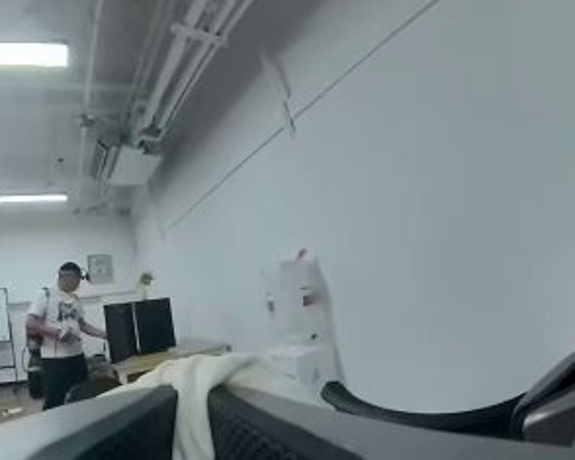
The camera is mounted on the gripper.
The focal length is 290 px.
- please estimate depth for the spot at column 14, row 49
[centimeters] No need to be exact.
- 114 centimeters
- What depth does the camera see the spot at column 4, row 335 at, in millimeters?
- 3175 millimeters
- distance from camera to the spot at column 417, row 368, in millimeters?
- 1293 millimeters
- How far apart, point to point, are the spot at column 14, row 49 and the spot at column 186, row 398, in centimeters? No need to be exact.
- 223 centimeters
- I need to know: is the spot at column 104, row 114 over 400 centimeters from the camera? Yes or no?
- no
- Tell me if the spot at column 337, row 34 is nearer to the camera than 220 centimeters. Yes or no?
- yes
